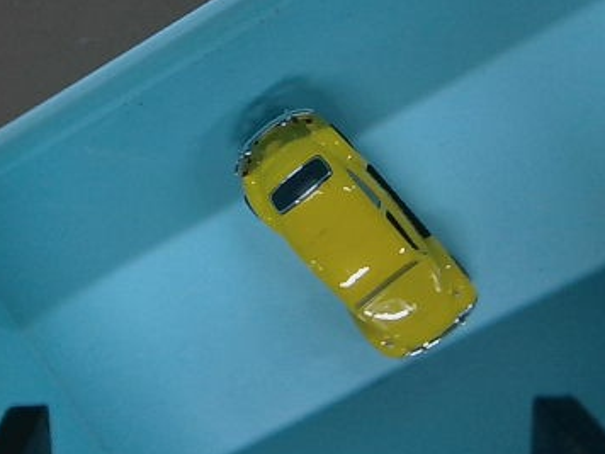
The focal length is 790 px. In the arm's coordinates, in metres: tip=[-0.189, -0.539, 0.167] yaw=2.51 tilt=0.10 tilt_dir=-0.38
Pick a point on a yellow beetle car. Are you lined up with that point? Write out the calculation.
Yellow beetle car: pixel (313, 187)
Where the gripper would land: (295, 248)
Error right in the image: about 0.006 m
Error up in the image: about 0.023 m
Image right, in the arm's axes = (cos(yaw), sin(yaw)) = (cos(2.51), sin(2.51)) = (-0.807, 0.590)
Image up, in the arm's axes = (-sin(yaw), cos(yaw)) = (-0.590, -0.807)
Move = error right * image right + error up * image up = 0.006 * (-0.807, 0.590) + 0.023 * (-0.590, -0.807) = (-0.018, -0.015) m
Goal = tip + move = (-0.189, -0.539) + (-0.018, -0.015) = (-0.207, -0.554) m
Distance to move = sqrt((-0.018)^2 + (-0.015)^2) = 0.023 m
Lined up (within 0.02 m)? 0.023 >= 0.02, so no
